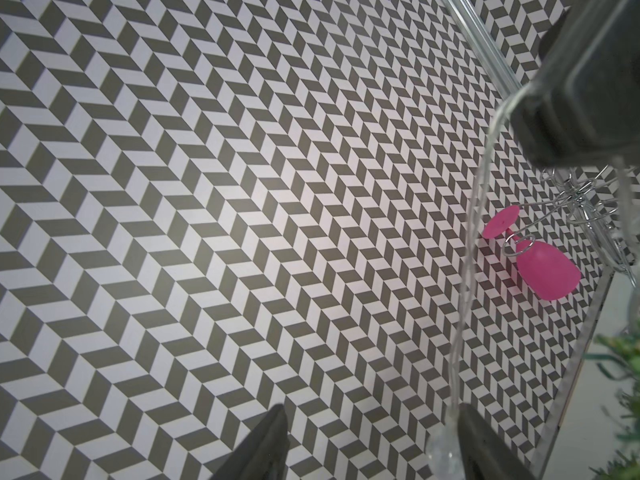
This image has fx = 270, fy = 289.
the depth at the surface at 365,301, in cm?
40

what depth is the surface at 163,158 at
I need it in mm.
359

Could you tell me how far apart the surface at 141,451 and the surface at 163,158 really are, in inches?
12

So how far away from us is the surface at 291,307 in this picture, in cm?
37

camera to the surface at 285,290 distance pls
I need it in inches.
15

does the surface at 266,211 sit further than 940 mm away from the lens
No.

